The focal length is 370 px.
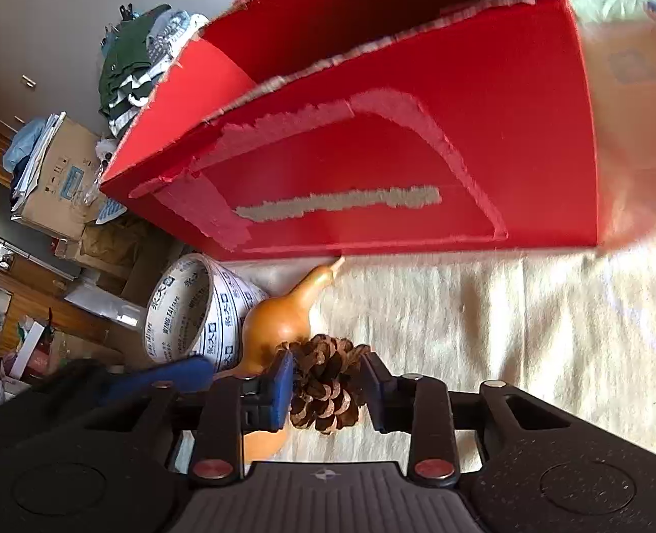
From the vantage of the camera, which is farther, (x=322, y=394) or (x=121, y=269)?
(x=121, y=269)

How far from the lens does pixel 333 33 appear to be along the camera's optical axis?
27.1cm

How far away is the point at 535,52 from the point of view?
0.250 ft

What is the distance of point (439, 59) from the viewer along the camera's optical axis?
9.0 centimetres

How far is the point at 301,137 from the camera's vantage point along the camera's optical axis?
5.49 inches

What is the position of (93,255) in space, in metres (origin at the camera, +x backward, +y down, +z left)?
(-1.055, -0.037, 0.757)

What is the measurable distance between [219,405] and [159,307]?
21.8 centimetres

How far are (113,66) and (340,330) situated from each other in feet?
2.35

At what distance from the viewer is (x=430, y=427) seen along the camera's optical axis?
0.229ft

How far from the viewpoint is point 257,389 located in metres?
0.09

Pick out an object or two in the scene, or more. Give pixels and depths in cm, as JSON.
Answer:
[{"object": "orange gourd", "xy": [283, 317], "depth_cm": 21.6}, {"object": "red cardboard box", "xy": [402, 140], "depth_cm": 12.9}, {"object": "brown pine cone", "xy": [326, 383], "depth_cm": 13.5}]

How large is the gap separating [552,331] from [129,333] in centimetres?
216.9

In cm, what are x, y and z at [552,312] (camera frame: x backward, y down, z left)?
(-15.2, 2.1, -10.3)

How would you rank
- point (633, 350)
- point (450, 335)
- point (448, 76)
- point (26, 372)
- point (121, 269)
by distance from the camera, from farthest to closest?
1. point (26, 372)
2. point (121, 269)
3. point (450, 335)
4. point (633, 350)
5. point (448, 76)

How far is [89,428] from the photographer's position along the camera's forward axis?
6.3 cm

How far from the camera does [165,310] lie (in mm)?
270

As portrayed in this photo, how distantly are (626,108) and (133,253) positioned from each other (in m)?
1.30

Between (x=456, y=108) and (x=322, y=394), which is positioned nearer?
(x=456, y=108)
